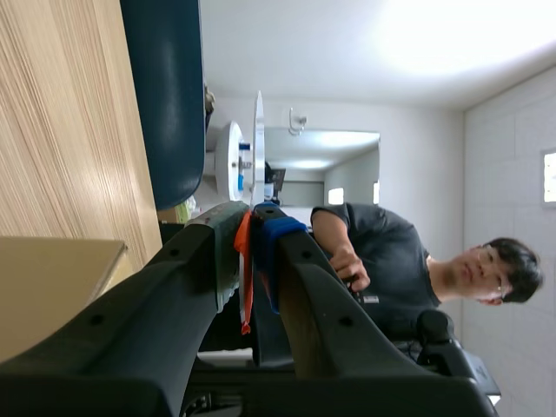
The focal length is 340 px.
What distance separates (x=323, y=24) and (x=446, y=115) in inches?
57.11

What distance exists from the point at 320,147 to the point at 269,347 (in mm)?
2100

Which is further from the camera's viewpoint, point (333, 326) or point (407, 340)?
point (407, 340)

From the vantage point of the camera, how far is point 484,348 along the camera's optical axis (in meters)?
2.343

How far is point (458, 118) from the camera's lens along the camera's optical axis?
2596mm

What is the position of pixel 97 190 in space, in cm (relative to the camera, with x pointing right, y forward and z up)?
(-19.3, 35.0, 1.6)

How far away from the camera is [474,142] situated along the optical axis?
8.135ft

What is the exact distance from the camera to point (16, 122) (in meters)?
0.231

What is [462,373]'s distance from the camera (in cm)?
80.0

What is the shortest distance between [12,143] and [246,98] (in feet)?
8.205

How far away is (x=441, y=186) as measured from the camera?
2.599m

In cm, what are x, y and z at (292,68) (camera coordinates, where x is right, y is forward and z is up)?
(5.5, 209.2, 85.1)

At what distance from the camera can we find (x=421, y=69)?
200.3cm

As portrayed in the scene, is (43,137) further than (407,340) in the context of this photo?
No

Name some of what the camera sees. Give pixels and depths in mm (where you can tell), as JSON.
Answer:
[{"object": "paddle", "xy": [258, 148]}, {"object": "person", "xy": [391, 261], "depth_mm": 1069}]

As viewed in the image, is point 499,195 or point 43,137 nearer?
point 43,137

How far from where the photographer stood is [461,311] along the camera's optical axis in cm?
259.5

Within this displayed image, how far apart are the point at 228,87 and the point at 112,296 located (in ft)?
8.270
